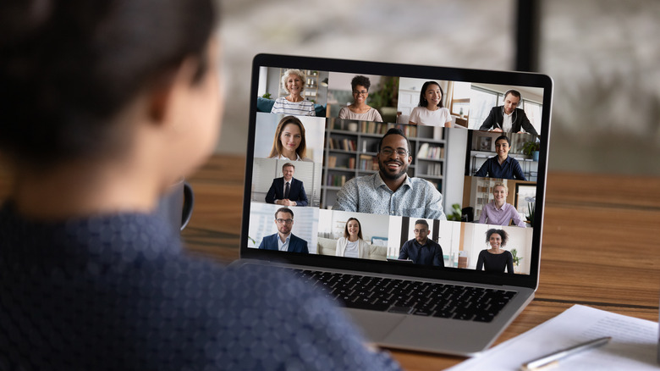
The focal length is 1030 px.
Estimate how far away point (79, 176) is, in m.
0.67
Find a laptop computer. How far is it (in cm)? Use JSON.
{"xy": [400, 227], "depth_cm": 107.3}
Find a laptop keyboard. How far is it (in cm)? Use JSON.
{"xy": [409, 295], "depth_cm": 100.5}
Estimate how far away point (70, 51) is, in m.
0.65
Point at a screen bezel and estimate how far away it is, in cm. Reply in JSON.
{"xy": [403, 72], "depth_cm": 108.4}
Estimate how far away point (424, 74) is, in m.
1.08
